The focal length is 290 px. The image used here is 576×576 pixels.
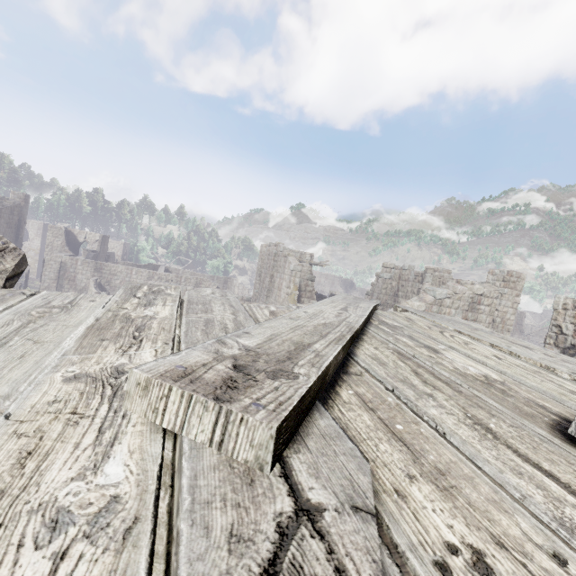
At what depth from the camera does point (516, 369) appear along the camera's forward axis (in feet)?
7.82

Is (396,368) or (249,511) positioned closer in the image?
(249,511)

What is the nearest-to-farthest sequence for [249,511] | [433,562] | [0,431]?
[249,511] < [433,562] < [0,431]

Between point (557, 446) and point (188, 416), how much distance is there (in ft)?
5.71

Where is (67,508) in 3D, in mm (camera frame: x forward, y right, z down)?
(751, -574, 574)

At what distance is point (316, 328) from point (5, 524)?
5.13 feet

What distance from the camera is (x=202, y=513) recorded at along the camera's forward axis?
641 millimetres

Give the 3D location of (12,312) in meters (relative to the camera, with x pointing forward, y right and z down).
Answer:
(2.01, -1.92, 0.17)

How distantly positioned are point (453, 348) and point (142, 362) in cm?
258

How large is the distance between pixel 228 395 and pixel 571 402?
92.4 inches

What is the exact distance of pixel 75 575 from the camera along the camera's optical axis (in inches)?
24.2

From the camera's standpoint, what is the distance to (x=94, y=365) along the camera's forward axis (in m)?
1.46

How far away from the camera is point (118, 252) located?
56.8m

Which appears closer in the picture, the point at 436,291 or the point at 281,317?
the point at 281,317

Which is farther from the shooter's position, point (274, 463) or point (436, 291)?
point (436, 291)

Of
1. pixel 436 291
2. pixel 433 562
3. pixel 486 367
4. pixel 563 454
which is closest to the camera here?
pixel 433 562

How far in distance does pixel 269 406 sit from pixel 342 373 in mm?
1054

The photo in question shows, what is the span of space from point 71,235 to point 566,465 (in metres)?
56.4

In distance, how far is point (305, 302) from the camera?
22.6 m

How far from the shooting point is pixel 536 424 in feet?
5.18

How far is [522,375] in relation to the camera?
7.43ft

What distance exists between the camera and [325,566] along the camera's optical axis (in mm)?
572

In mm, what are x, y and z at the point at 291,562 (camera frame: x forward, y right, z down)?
(570, 6, 543)
